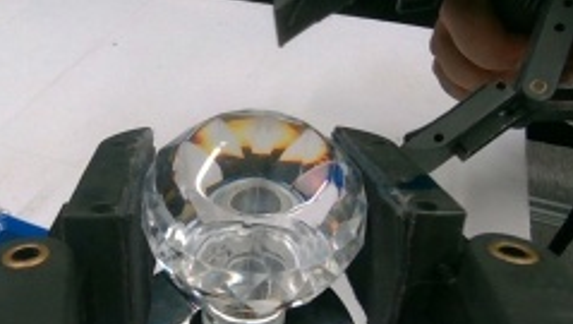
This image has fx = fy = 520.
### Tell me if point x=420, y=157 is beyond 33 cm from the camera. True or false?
false

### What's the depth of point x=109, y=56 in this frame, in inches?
17.1

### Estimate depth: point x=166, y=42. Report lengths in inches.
18.1

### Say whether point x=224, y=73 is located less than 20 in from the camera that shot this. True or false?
true

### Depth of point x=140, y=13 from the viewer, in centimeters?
50.1

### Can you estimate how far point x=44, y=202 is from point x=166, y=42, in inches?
8.4

